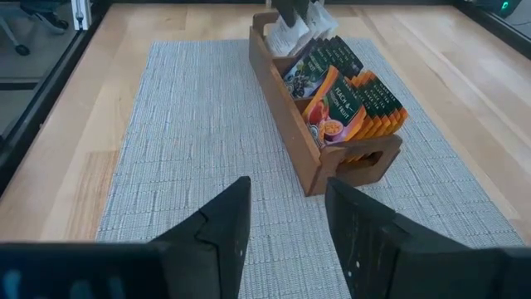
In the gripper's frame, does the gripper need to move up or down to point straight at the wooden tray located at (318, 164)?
It's down in the gripper's frame.

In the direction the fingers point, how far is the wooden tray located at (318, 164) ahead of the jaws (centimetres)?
10.3 centimetres along the approach axis.

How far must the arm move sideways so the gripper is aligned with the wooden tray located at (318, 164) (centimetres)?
Something like 3.1 centimetres to the right.

